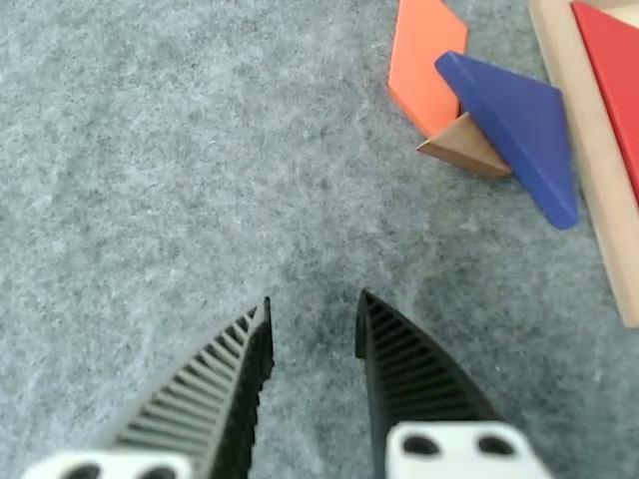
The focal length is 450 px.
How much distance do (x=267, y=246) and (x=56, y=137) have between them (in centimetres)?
8.8

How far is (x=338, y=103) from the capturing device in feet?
0.510

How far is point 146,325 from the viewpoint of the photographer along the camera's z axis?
0.154 m

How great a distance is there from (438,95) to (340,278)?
7.0 cm

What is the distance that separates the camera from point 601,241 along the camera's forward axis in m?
0.143

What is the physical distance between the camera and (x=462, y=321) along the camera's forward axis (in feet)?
0.477

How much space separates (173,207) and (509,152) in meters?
0.111

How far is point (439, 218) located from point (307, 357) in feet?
0.209

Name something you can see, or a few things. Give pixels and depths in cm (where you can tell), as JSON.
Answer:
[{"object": "orange parallelogram", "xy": [420, 61], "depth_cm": 15.5}, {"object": "purple-blue triangle", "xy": [519, 121]}]

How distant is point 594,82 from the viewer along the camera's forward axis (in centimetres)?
14.7

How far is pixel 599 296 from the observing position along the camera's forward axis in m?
0.141

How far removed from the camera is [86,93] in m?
0.167

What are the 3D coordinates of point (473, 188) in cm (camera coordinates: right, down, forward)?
(5.4, -1.5, 15.0)

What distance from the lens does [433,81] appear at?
0.154m

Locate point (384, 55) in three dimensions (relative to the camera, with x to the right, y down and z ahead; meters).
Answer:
(0.027, -0.063, 0.160)
